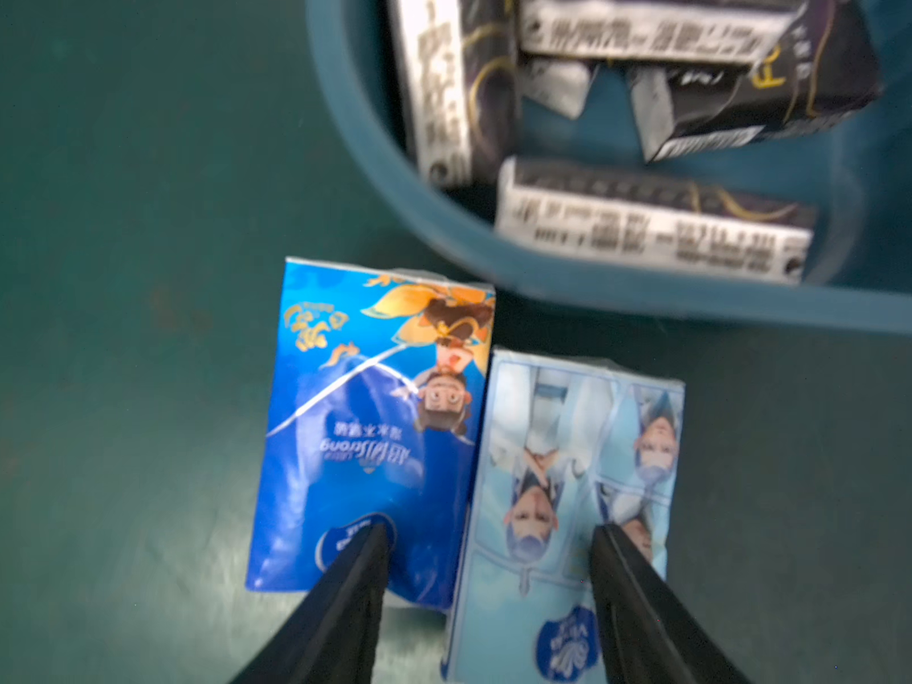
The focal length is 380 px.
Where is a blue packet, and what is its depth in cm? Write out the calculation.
Position in the image: (383, 336)
Endpoints: (267, 423), (474, 449)
Apparent span = √((474 − 267)² + (449 − 423)²) = 209 px
Real span ≈ 4.7 cm
Depth = focal length × real span / apparent span = 380 × 4.7 / 209 = 8.5 cm
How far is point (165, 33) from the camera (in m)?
0.133
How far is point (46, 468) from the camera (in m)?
0.117
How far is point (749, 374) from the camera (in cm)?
11.7
